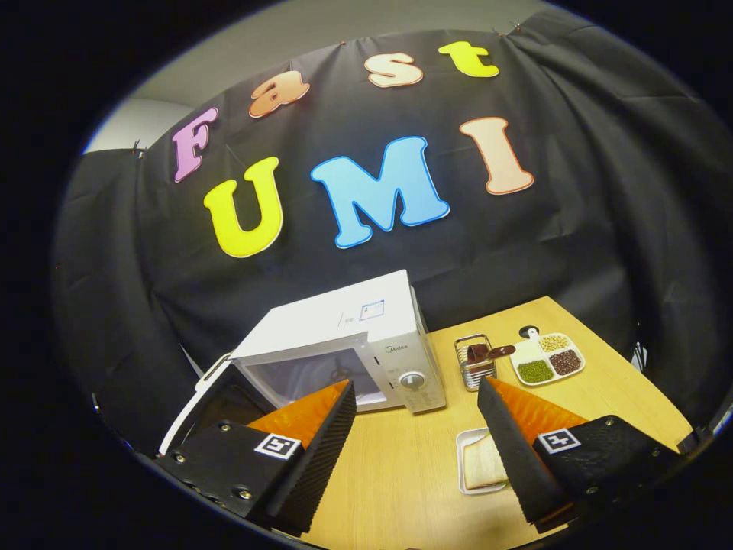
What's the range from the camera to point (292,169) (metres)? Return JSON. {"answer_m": 0.645}
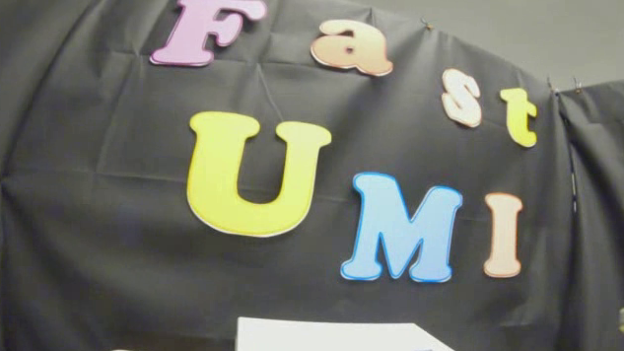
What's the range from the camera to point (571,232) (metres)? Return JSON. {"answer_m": 0.915}
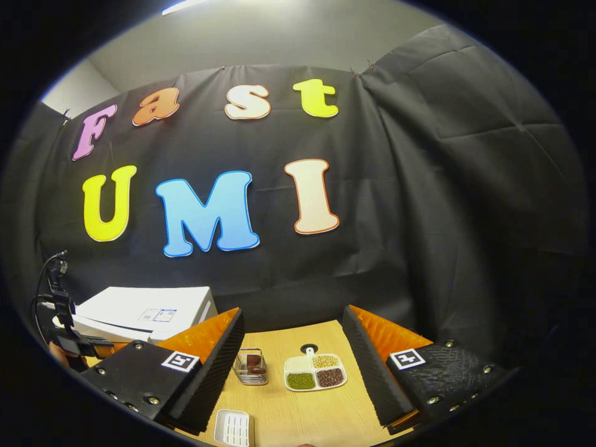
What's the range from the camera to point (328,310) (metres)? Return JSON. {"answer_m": 0.677}
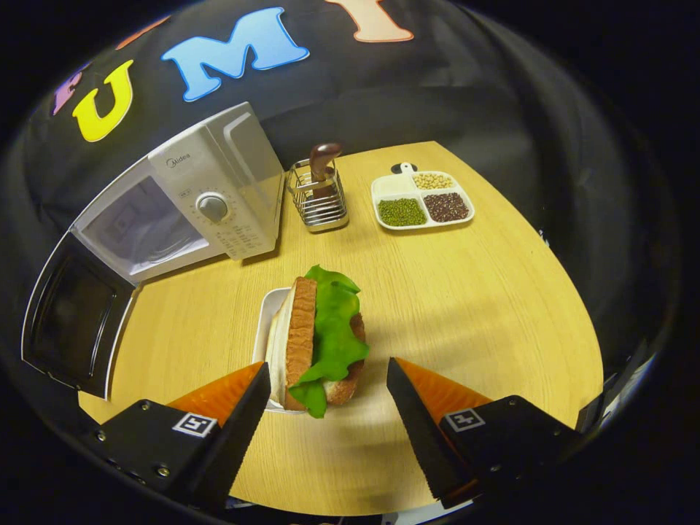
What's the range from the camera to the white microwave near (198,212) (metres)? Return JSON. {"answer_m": 0.261}
